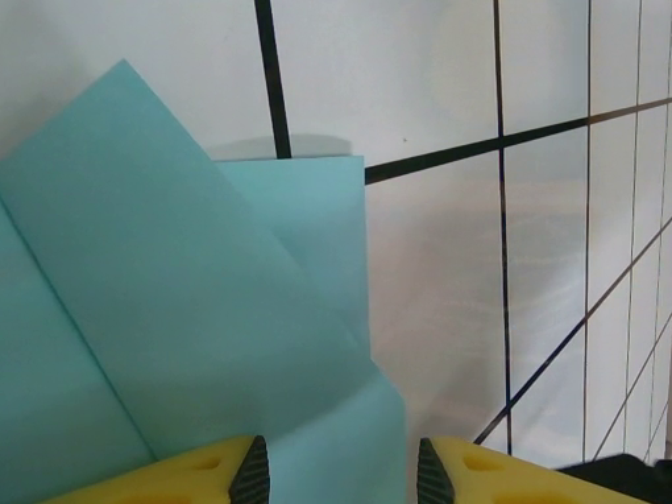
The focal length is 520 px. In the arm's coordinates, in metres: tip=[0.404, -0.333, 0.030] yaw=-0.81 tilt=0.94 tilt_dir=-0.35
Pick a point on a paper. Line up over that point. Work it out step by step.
Paper: at (153, 346)
Where the gripper would land: (287, 438)
Offset right in the image: about -0.027 m
Offset up in the image: about 0.023 m
Image right, in the arm's axes = (cos(yaw), sin(yaw)) = (cos(-0.81), sin(-0.81)) = (0.689, -0.724)
Image up, in the arm's axes = (-sin(yaw), cos(yaw)) = (0.724, 0.689)
Move = offset right * image right + offset up * image up = -0.027 * (0.689, -0.724) + 0.023 * (0.724, 0.689) = (-0.002, 0.035) m
New position = tip + move = (0.404, -0.333) + (-0.002, 0.035) = (0.402, -0.298) m
Distance to move = sqrt((-0.002)^2 + 0.035^2) = 0.035 m
Lined up to begin with (within 0.02 m)? 0.035 >= 0.02, so no
